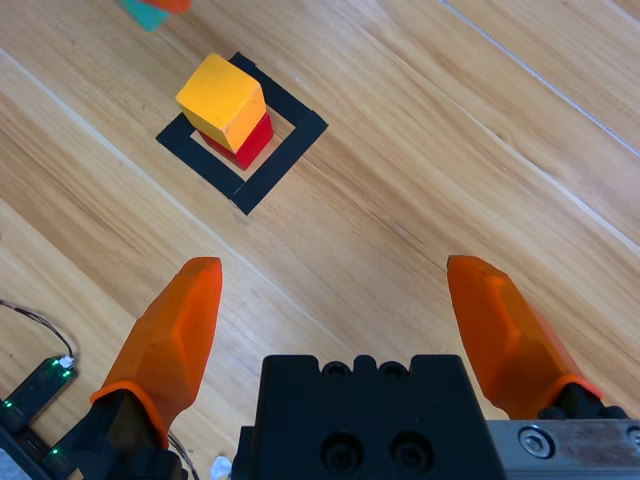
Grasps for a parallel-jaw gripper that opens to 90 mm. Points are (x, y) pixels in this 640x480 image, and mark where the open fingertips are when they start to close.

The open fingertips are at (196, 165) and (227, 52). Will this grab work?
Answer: Yes

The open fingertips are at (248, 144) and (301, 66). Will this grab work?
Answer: No

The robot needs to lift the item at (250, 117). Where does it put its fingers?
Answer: [[170, 116], [284, 106]]

